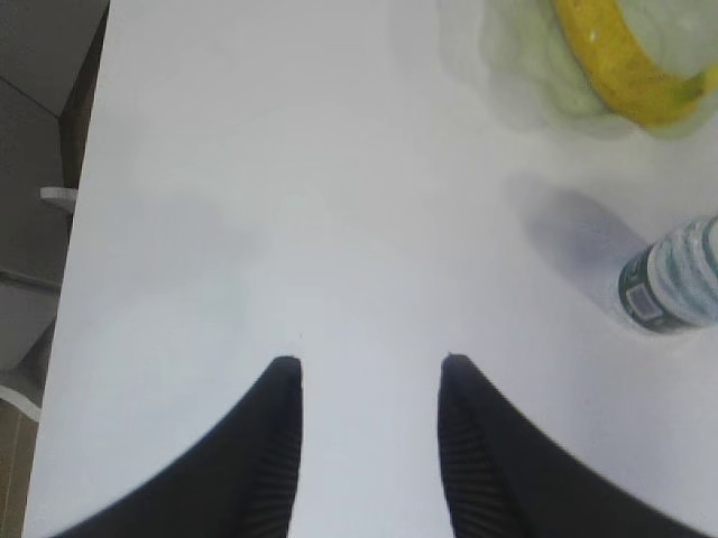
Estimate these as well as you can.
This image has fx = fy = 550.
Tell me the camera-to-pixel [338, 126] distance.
around 45.3 cm
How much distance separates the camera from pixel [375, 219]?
around 43.0 cm
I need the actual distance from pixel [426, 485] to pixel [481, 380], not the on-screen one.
around 30.5 cm
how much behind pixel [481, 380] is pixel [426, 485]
around 27.3 cm
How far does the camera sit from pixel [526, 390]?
around 38.5 cm
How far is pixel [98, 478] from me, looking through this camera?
around 40.7 cm
